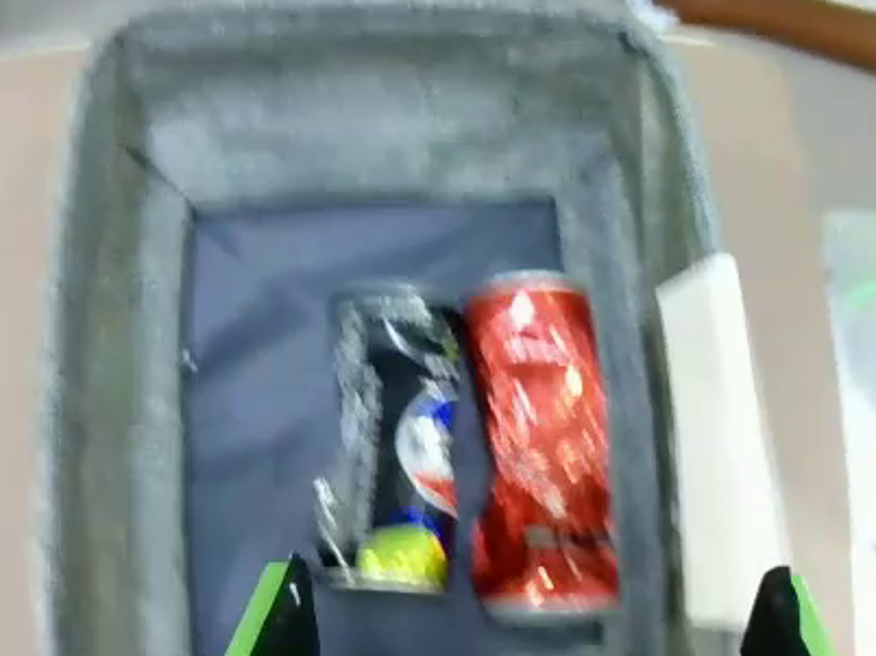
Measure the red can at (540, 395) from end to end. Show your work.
Physical size ≈ 12.5 cm
Edges: (538, 272), (546, 617)
Apparent size = √((546 - 538)² + (617 - 272)²) = 345 px
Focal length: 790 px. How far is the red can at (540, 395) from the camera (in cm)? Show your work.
Depth = focal length × physical size / apparent size = 790 × 12.5 / 345 = 28.6 cm
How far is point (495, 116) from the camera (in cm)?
33.2
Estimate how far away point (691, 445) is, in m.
0.28
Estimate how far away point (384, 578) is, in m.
0.27
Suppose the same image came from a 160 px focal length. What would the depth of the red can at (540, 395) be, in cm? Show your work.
Depth = focal length × physical size / apparent size = 160 × 12.5 / 345 = 5.8 cm
